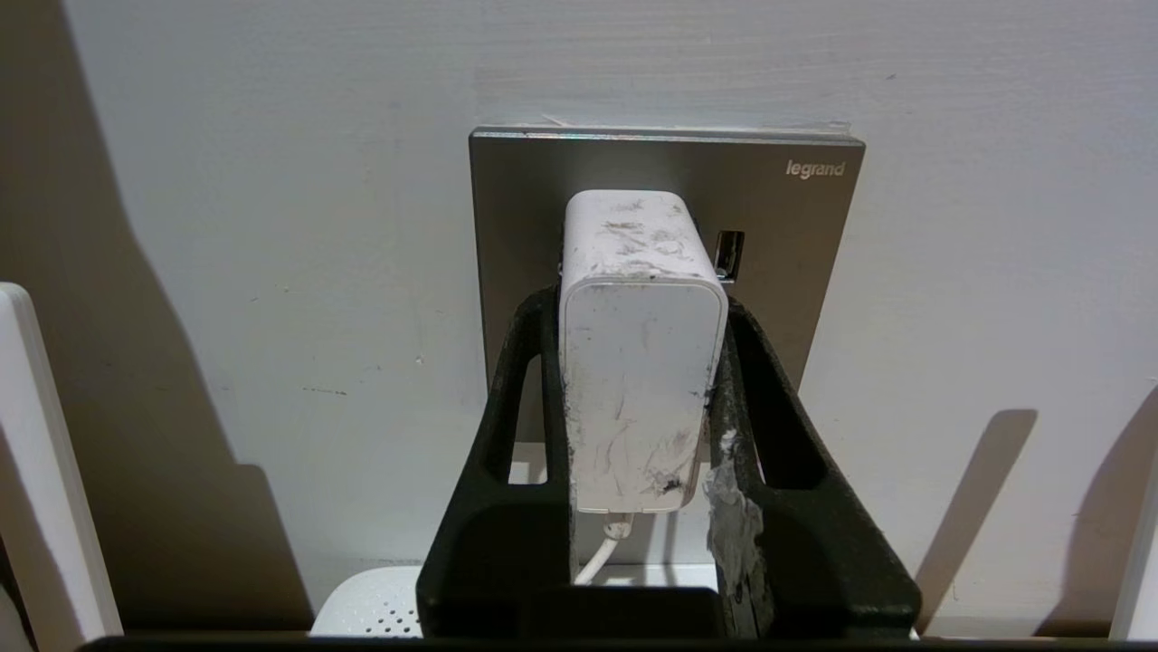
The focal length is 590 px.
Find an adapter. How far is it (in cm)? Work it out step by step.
Pixel: (643, 362)
Edges: (558, 349), (719, 356)
Size in the image = √((719 − 558)² + (356 − 349)²) = 161 px
Real size ≈ 3.0 cm
Depth = focal length × real size ÷ size in the image = 590 × 3.0 ÷ 161 = 11.0 cm
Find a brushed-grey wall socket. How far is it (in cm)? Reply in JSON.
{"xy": [525, 207], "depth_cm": 14.2}
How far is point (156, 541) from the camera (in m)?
0.212
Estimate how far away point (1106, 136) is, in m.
0.145
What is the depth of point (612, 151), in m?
0.136
